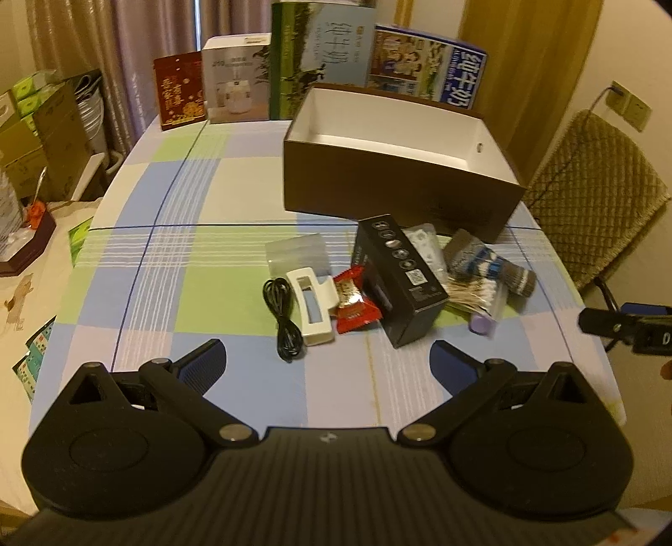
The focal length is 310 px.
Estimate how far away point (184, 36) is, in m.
1.01
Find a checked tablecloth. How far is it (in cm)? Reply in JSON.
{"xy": [176, 201], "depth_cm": 44.2}
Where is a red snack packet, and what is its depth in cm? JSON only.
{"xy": [353, 304], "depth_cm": 33.2}
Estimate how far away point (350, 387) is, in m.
0.30
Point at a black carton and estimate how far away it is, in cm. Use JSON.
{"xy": [399, 281], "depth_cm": 29.1}
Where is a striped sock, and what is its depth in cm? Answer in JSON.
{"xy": [491, 264], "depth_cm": 36.1}
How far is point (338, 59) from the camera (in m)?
0.52
